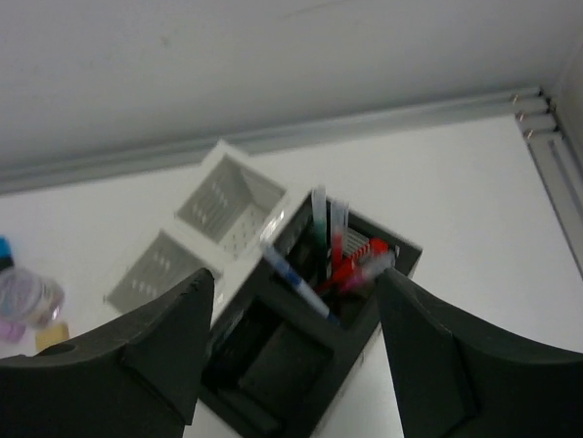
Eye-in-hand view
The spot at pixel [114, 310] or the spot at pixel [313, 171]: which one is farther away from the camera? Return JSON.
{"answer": "spot at pixel [313, 171]"}
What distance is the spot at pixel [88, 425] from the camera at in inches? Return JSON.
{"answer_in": 2.5}
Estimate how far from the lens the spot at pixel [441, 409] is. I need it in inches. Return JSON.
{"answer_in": 3.2}
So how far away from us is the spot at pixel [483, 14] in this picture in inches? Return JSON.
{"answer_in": 16.8}
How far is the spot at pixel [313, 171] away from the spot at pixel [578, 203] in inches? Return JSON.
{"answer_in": 12.4}
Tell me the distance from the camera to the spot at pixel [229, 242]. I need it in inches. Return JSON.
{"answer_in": 17.4}
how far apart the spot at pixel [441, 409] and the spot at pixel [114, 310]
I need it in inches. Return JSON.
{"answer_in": 11.8}
